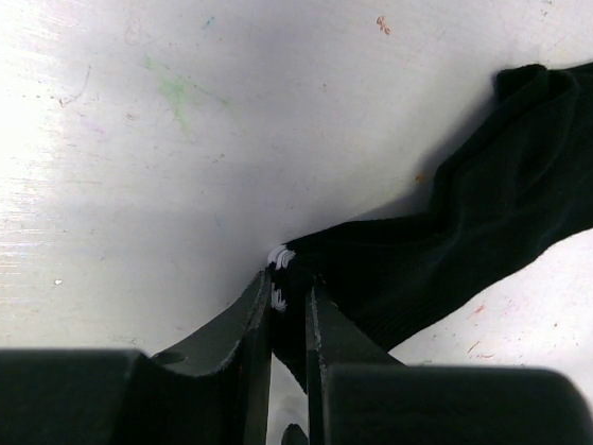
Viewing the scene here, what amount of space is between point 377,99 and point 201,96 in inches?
2.20

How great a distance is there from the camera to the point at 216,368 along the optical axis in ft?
0.212

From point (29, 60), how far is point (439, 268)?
0.501 feet

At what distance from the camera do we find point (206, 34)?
0.110 meters

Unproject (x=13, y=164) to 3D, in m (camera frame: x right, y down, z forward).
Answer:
(-0.073, -0.015, 0.108)

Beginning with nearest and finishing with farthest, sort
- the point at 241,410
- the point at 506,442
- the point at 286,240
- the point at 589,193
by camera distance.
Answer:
the point at 506,442, the point at 241,410, the point at 286,240, the point at 589,193

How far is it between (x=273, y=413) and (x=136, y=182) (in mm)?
127

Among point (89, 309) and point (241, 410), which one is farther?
point (89, 309)

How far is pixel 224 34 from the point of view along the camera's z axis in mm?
111

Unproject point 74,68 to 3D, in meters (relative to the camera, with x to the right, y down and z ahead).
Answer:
(-0.054, -0.038, 0.103)

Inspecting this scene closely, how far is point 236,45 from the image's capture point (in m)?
0.113

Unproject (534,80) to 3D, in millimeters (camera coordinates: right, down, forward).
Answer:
(84, -50, 143)

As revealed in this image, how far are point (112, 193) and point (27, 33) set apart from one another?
0.141 ft

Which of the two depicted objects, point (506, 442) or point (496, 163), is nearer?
point (506, 442)

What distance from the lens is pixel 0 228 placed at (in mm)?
115

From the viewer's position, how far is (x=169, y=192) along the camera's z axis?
126 millimetres

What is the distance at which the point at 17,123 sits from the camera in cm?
10.5

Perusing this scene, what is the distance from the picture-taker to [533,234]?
17.6cm

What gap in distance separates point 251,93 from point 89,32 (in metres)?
0.043

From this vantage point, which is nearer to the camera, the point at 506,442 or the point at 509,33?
the point at 506,442

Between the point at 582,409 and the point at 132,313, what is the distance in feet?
0.445

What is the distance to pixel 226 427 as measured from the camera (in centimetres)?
6.4

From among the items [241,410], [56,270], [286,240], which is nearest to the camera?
[241,410]
